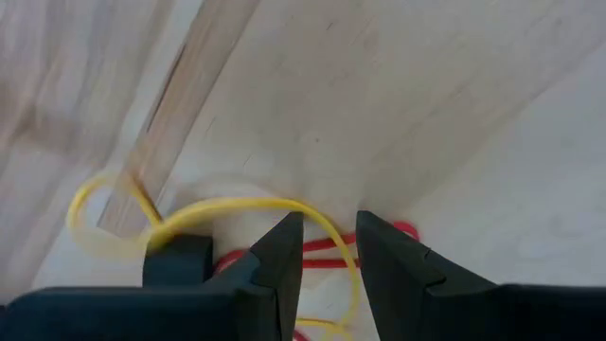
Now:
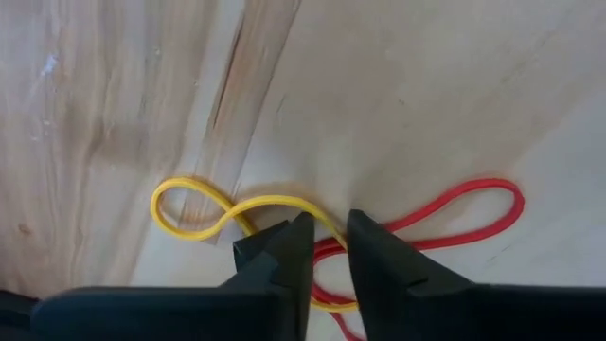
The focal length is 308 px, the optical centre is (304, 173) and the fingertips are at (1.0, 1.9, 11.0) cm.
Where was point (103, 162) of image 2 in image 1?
[29, 146]
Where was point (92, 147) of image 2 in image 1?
[19, 129]
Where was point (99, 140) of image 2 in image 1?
[28, 124]
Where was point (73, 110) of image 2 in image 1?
[4, 90]
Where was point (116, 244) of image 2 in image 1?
[25, 236]
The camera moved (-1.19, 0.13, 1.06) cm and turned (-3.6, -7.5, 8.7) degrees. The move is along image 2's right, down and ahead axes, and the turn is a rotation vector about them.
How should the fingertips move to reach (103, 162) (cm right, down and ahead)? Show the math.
Match in image 1: (29, 146)
Lens distortion: small, but the parallax is too slight for a reliable depth
Depth by eye ≈ 10.2 cm
Right of the camera = (x − centre x) × depth ÷ focal length = (103 − 304) × 10.2 ÷ 308 = -6.7 cm
Down from the camera = (y − centre y) × depth ÷ focal length = (162 − 173) × 10.2 ÷ 308 = -0.4 cm
Offset = (right, down, depth) − fingertips = (-6.7, -0.4, 10.2) − (1.0, 1.9, 11.0) = (-7.7, -2.3, -0.8) cm
Would the fingertips close on that exact spot? no
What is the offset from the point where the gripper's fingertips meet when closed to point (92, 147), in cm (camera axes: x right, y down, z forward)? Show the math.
Match in image 1: (19, 129)
Lens distortion: small, but the parallax is too slight for a reliable depth
Depth by eye ≈ 9.8 cm
Right of the camera = (x − centre x) × depth ÷ focal length = (92 − 304) × 9.8 ÷ 308 = -6.7 cm
Down from the camera = (y − centre y) × depth ÷ focal length = (147 − 173) × 9.8 ÷ 308 = -0.8 cm
Offset = (right, down, depth) − fingertips = (-6.7, -0.8, 9.8) − (1.0, 1.9, 11.0) = (-7.7, -2.7, -1.2) cm
Would the fingertips close on that exact spot? no
